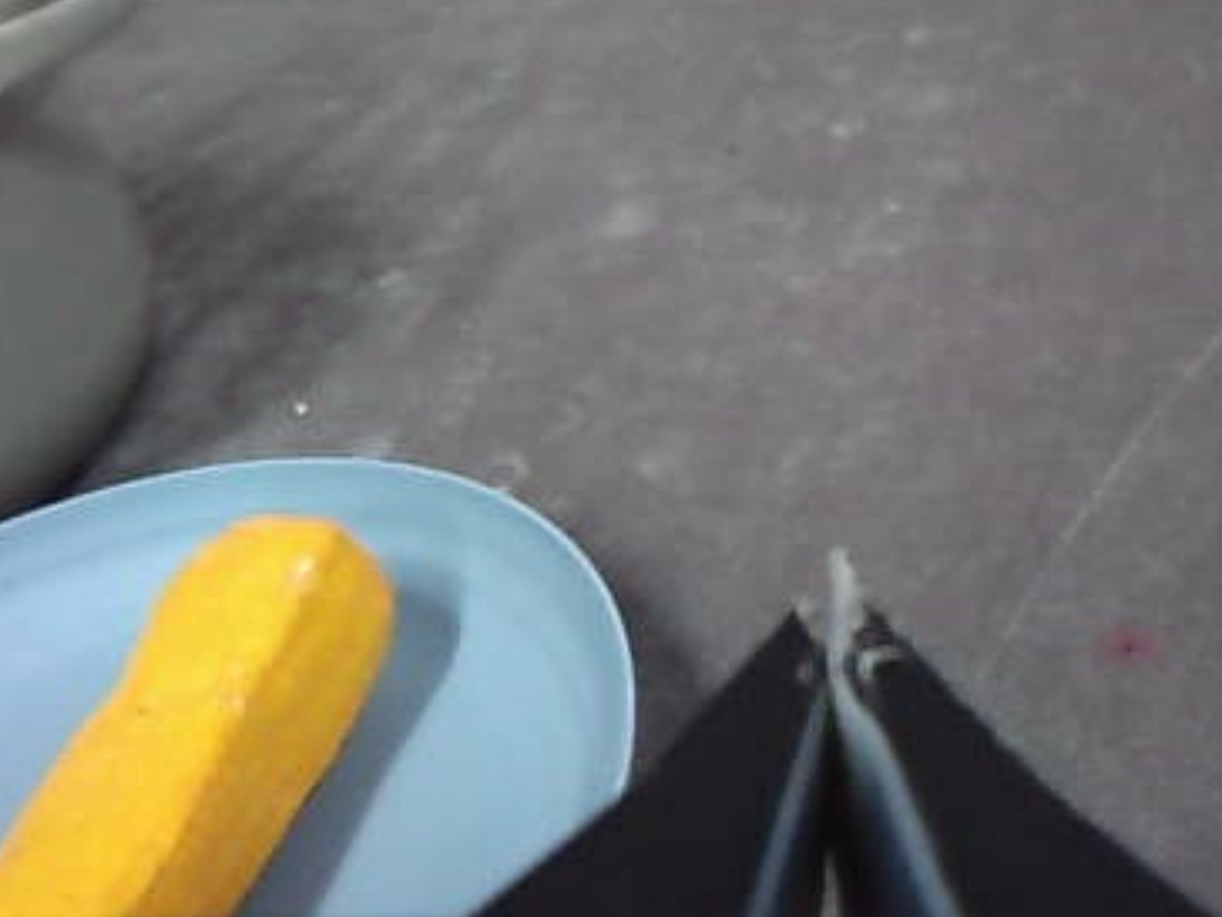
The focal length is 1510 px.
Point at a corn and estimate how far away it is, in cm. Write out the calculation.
Location: (176, 770)
Edges: (62, 754), (255, 882)
Size in pixels = √((255 - 62)² + (882 - 754)²) = 232 px
Real size ≈ 3.9 cm
Distance from the camera = focal length · real size / size in pixels = 1510 · 3.9 / 232 = 25.4 cm
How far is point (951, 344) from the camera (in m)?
0.395
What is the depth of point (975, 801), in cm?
9.4
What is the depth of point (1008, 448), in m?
0.355
